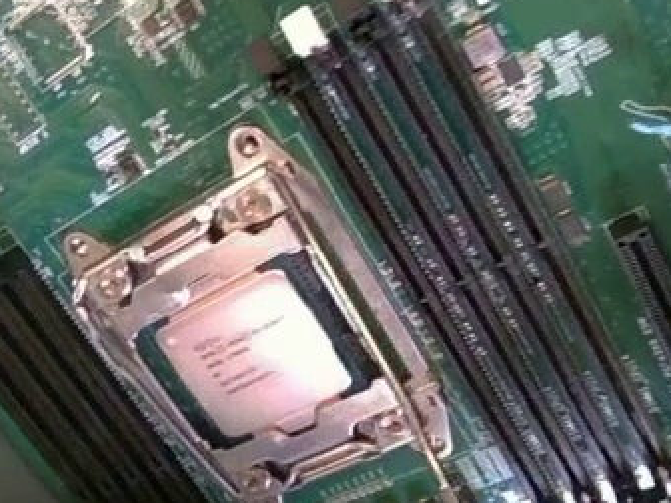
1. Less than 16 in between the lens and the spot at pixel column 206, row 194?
Yes.
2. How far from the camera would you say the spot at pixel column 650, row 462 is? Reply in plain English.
Relative to the camera, the spot at pixel column 650, row 462 sits at a depth of 8.1 in.
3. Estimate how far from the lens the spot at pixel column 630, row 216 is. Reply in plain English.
The camera is separated from the spot at pixel column 630, row 216 by 7.3 in.
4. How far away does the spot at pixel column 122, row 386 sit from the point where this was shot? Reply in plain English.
From where the picture was taken, the spot at pixel column 122, row 386 is about 8.9 in away.
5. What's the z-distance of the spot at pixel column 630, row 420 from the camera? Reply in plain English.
Seen from the camera, the spot at pixel column 630, row 420 lies at a depth of 7.9 in.
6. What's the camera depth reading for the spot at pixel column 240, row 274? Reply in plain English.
Relative to the camera, the spot at pixel column 240, row 274 sits at a depth of 7.9 in.
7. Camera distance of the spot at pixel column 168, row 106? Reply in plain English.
The depth of the spot at pixel column 168, row 106 is 7.6 in.
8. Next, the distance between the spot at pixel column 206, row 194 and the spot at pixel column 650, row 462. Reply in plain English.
The segment joining the spot at pixel column 206, row 194 and the spot at pixel column 650, row 462 has a length of 5.3 in.
